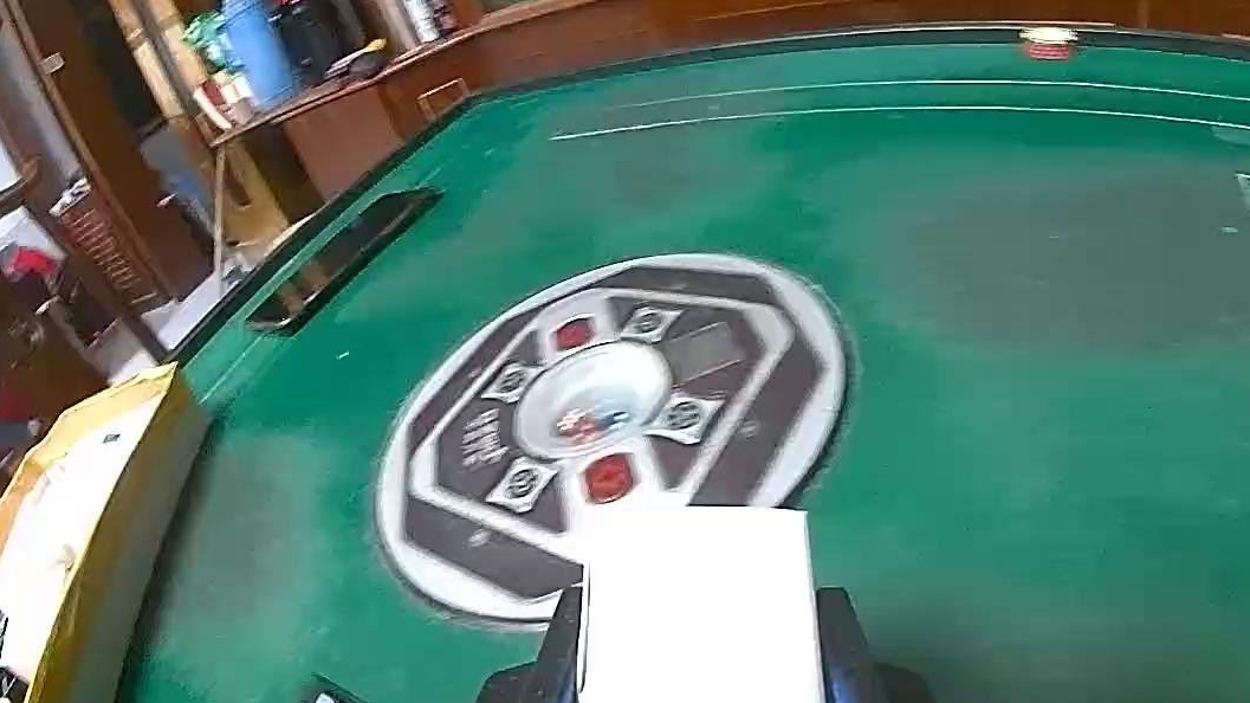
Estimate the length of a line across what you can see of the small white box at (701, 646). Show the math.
Actual size ≈ 3.3 cm
Endpoints: (580, 646), (818, 646)
Size in the image = 818 − 580 = 238 px
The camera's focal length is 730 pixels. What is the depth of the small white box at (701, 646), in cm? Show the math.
Depth = focal length × actual size / size in the image = 730 × 3.3 / 238 = 10.1 cm
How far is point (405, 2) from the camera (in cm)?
131.0
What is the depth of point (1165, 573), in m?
0.162
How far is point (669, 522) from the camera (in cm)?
10.9
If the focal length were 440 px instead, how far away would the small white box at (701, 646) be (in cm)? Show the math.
Depth = focal length × actual size / size in the image = 440 × 3.3 / 238 = 6.1 cm
